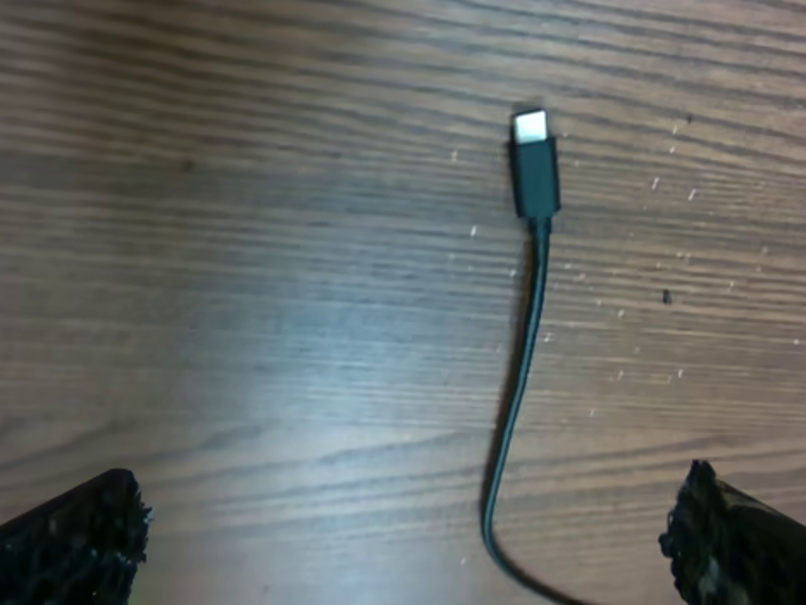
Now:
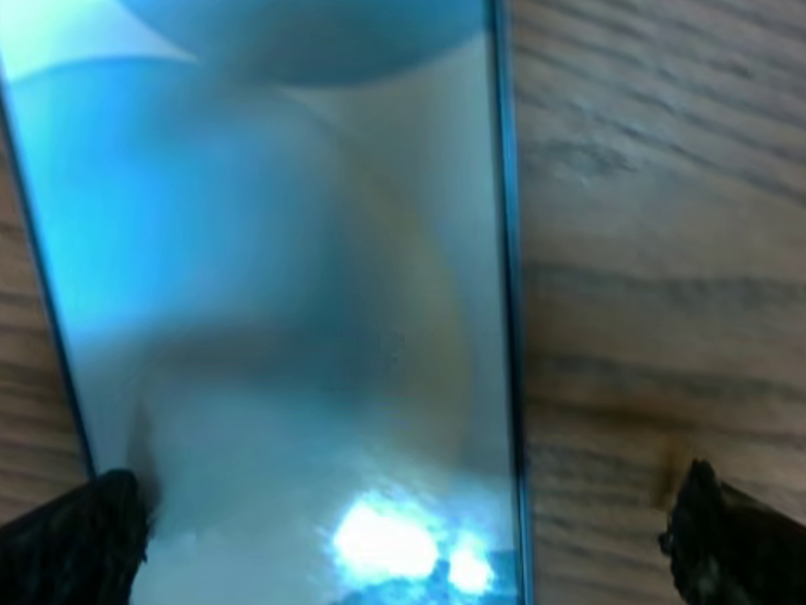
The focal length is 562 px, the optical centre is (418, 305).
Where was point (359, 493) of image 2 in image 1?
out of view
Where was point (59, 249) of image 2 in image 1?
out of view
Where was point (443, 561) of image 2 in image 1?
out of view
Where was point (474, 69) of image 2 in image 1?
out of view
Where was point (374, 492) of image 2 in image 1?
out of view
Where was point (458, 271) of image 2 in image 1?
out of view
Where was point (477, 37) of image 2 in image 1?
out of view
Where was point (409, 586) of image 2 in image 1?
out of view
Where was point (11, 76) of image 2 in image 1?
out of view
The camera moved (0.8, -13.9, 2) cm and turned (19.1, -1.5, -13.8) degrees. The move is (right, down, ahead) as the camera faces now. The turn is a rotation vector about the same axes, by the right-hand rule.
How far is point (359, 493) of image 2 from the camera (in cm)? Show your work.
In image 1: out of view, so can't triangulate
Depth by eye ≈ 9.4 cm
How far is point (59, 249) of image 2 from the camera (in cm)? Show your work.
In image 1: out of view, so can't triangulate
Depth by eye ≈ 8.8 cm
